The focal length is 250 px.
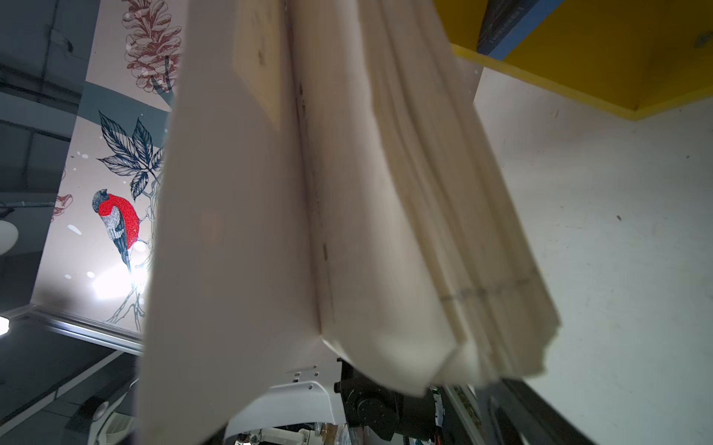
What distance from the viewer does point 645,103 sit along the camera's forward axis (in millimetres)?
201

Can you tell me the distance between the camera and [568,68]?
7.98 inches

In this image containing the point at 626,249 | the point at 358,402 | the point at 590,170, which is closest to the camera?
the point at 626,249

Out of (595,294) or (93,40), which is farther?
(93,40)

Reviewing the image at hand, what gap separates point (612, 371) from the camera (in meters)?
0.180

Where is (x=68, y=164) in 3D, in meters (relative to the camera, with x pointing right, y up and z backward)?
(-0.738, 0.131, -0.643)

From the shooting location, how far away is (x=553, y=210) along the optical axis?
272mm

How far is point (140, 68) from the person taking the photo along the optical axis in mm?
634

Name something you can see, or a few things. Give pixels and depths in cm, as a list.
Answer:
- yellow shelf (578,58): 20.3 cm

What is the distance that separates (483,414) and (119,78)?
933mm

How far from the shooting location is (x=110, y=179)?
2.129ft

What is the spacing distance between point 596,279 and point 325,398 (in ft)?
1.049

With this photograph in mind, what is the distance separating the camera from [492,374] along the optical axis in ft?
0.209

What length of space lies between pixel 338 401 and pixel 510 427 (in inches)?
11.87

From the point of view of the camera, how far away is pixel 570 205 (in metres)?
0.253

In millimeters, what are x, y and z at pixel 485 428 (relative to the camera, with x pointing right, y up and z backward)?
(45, -68, -86)

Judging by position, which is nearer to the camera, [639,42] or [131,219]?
[639,42]

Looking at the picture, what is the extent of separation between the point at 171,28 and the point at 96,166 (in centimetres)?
38.2
